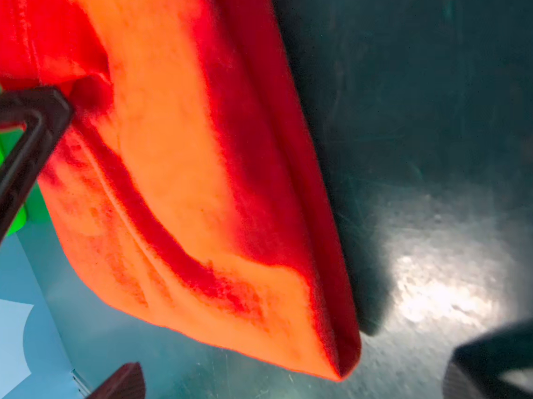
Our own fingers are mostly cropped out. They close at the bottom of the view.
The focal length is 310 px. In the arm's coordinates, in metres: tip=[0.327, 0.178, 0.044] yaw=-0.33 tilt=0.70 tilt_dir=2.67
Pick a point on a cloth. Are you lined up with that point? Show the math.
Cloth: pixel (181, 182)
Spot straight below the gripper: (315, 350)
Offset right in the image: about -0.060 m
Offset up in the image: about 0.046 m
Image right, in the arm's axes = (cos(yaw), sin(yaw)) = (cos(-0.33), sin(-0.33)) = (0.946, -0.324)
Image up, in the arm's axes = (-sin(yaw), cos(yaw)) = (0.324, 0.946)
Move = offset right * image right + offset up * image up = -0.060 * (0.946, -0.324) + 0.046 * (0.324, 0.946) = (-0.042, 0.063) m
Target = tip + move = (0.327, 0.178) + (-0.042, 0.063) = (0.285, 0.241) m
Length of the move = sqrt((-0.042)^2 + 0.063^2) = 0.076 m
Lined up (within 0.02 m)? 0.076 >= 0.02, so no
